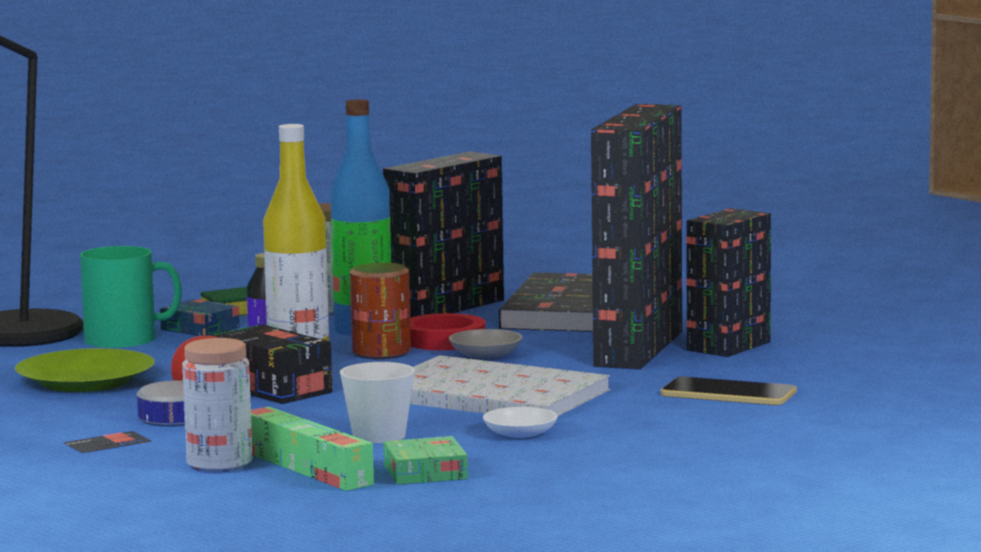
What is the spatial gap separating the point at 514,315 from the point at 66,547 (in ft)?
3.36

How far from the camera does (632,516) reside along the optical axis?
2.92 meters

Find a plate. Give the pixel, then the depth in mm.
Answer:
(84, 369), 3557 mm

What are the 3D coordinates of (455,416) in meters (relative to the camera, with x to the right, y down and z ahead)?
(-0.040, 0.162, 3.319)

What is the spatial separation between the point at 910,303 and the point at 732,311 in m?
0.38

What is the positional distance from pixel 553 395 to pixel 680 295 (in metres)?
0.41

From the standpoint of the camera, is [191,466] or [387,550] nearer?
[387,550]

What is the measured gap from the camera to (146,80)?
605.5 centimetres

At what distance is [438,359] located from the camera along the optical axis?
351.6cm

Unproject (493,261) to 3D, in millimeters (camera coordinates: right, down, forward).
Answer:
(4, -19, 3887)

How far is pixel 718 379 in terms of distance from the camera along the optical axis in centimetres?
343.3

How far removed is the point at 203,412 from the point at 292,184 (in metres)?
0.49

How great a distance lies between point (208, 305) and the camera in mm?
3782

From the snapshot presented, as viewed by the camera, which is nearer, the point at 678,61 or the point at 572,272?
the point at 572,272

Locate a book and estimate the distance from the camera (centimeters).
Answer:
(501,386), 338.4 centimeters

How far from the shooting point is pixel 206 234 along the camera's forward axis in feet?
14.46

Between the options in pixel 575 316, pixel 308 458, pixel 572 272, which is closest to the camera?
pixel 308 458

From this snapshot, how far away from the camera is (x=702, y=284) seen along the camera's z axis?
358.0 centimetres

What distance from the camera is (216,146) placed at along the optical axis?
5.20m
